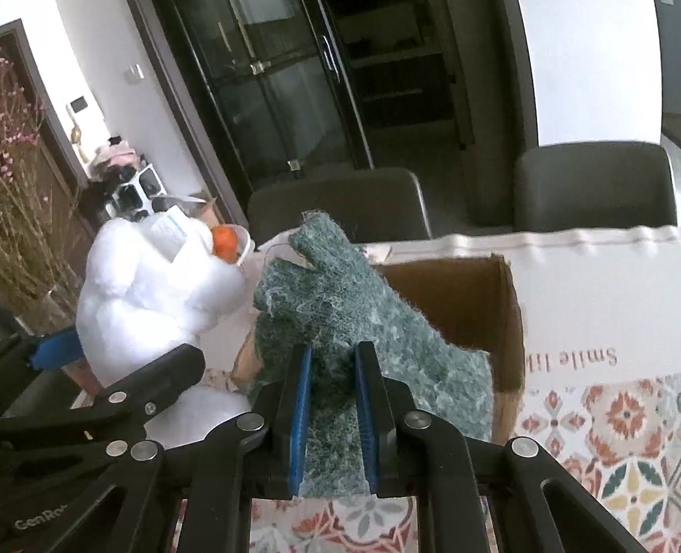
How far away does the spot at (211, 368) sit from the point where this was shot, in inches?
20.2 in from the camera.
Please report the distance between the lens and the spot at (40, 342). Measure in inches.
5.2 in or so.
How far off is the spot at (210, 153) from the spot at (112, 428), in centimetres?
The distance is about 179.7 cm.
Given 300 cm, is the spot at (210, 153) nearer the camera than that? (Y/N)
Y.
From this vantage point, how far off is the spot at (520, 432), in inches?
It's roughly 12.2 in from the lens.
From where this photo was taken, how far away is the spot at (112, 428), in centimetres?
Around 8.6 cm.
